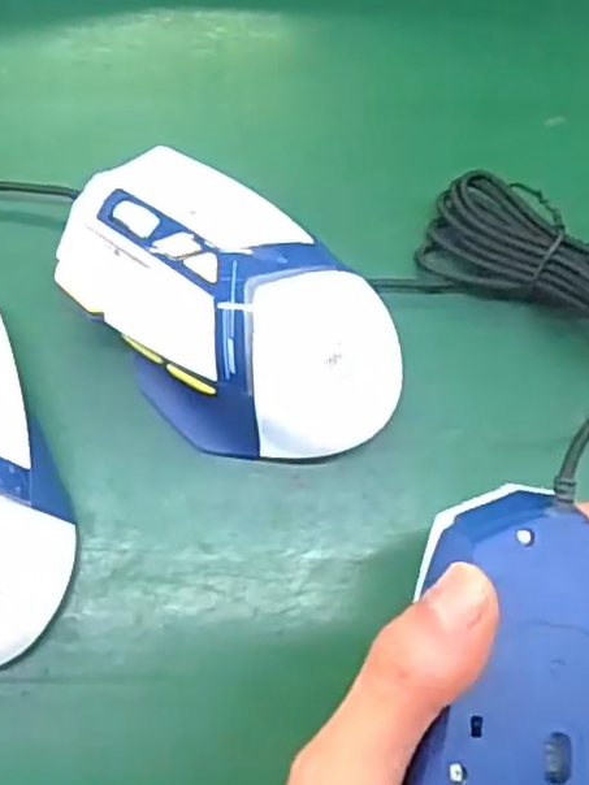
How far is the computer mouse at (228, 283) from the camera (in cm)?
27.9
